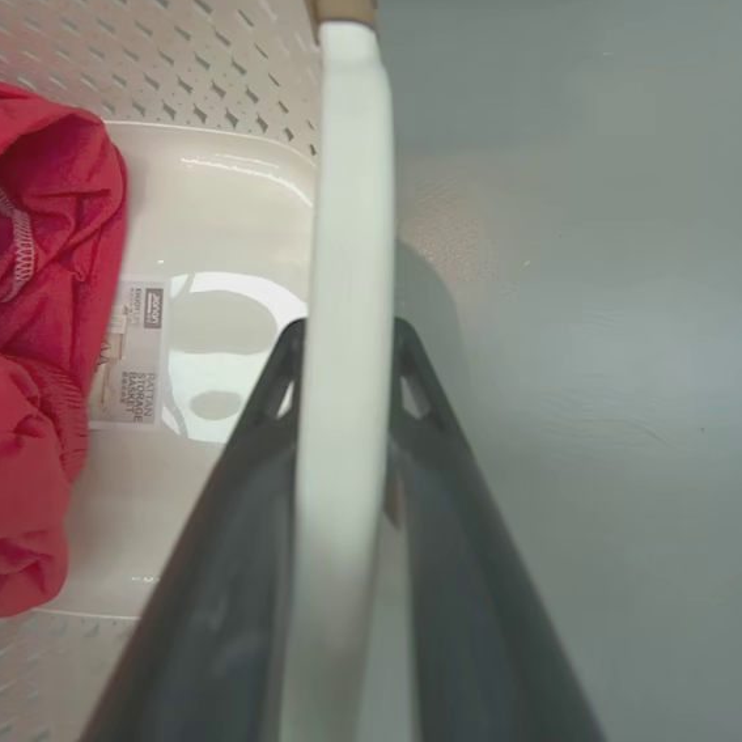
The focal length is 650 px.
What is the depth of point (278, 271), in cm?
22.1
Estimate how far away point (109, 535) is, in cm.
21.5
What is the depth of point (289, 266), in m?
0.221
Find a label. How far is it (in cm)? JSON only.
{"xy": [126, 399], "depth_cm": 22.0}
